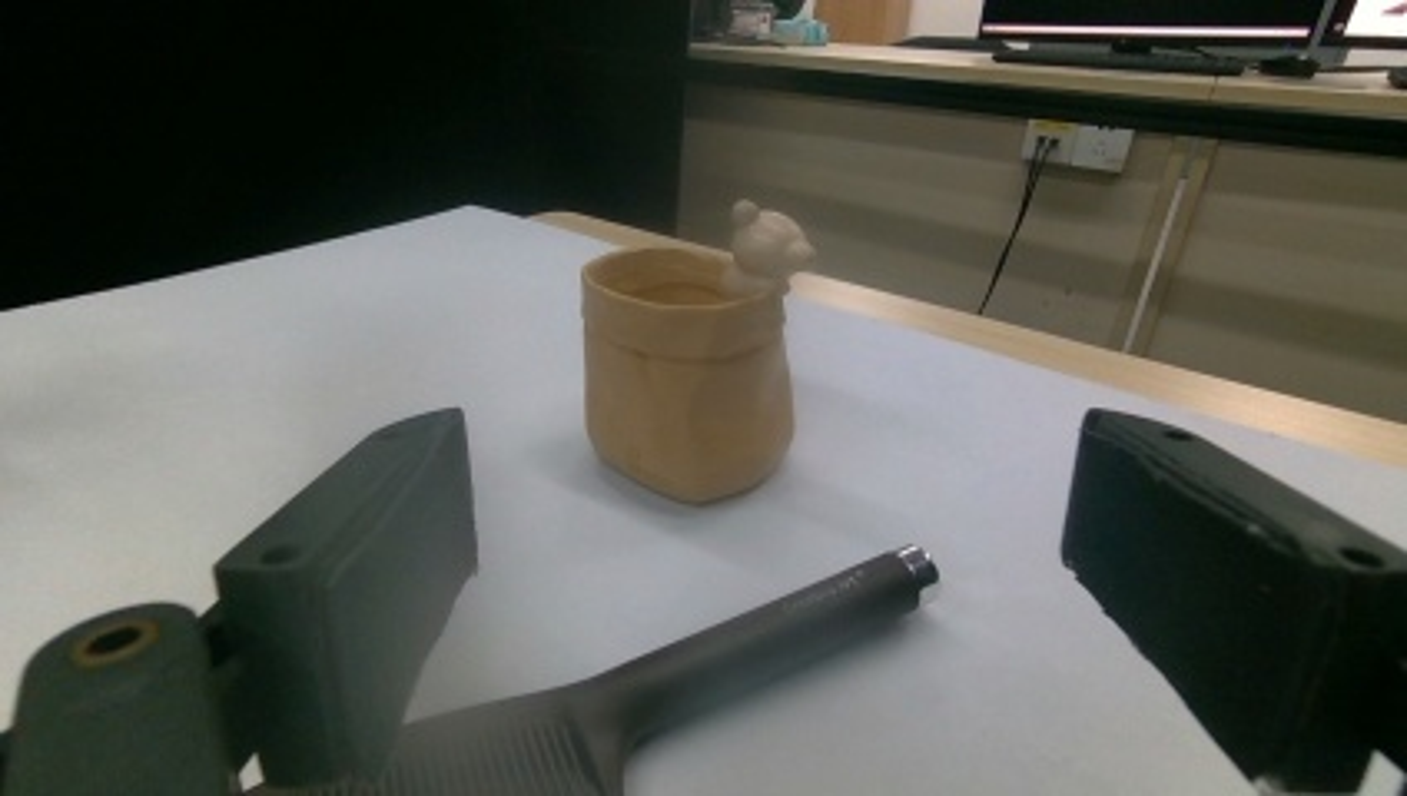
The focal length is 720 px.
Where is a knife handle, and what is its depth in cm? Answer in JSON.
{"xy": [781, 618], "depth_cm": 19.9}
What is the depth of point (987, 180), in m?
1.38
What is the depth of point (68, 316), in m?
0.41
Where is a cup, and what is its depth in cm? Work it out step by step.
Pixel: (688, 396)
Edges: (585, 351), (784, 351)
Apparent span = 784 - 585 = 199 px
True span ≈ 7.3 cm
Distance from the camera = focal length · true span / apparent span = 720 · 7.3 / 199 = 26.4 cm
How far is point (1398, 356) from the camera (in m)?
1.09
